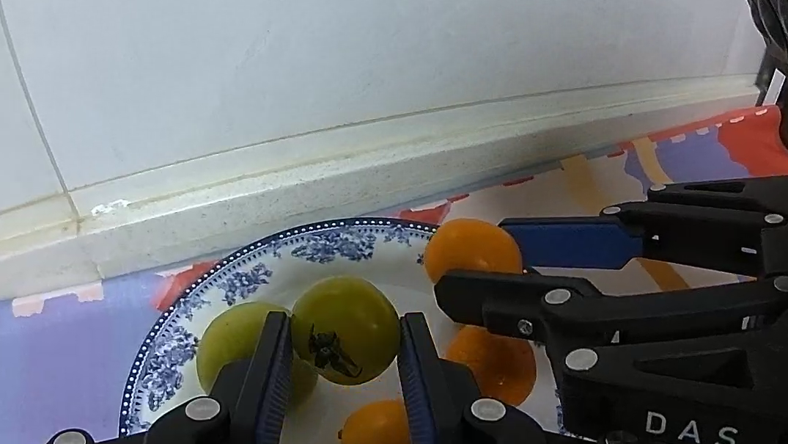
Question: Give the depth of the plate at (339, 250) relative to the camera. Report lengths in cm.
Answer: Roughly 24.4cm.

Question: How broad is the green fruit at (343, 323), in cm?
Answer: 2.9cm or so.

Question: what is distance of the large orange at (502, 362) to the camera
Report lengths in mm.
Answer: Somewhere near 162mm.

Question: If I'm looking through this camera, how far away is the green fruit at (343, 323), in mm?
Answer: It's 109mm away.

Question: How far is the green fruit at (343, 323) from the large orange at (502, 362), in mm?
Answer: About 88mm apart.

